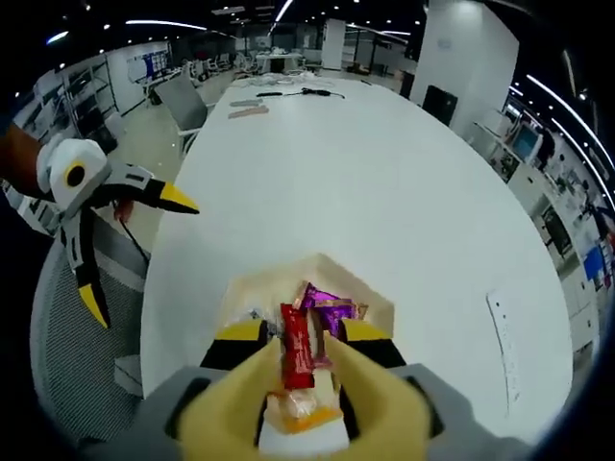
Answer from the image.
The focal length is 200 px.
is the red snack bar seen at [296, 346] more distant from the lens than the tray seen at [258, 284]
Answer yes or no.
No
Find the distance between point [398, 244] and the camera. A rough figure will do.
Roughly 309 millimeters
Relative to the camera, is point [347, 338] farther off than point [449, 178]? Answer yes or no.
No
